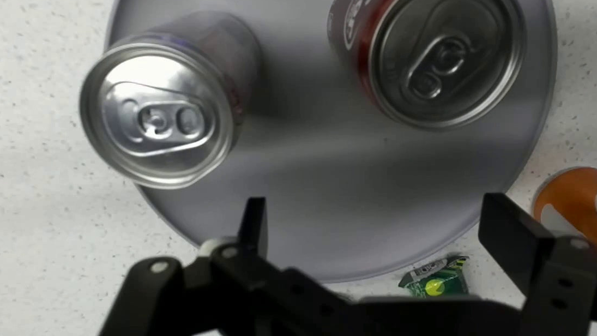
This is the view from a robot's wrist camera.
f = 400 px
**Question:** For my depth test, please say which of the silver can at <158, 119> and the green packet at <437, 280> is the farther object.
**Answer:** The green packet.

**Question:** Which is closer to the camera if you compare the surface at <389, 97> and the surface at <69, 189>?
**Answer:** The surface at <389, 97>.

**Question:** Is the surface at <365, 199> farther from the camera than the surface at <104, 150>, or is it the other way around?
**Answer:** The surface at <365, 199>.

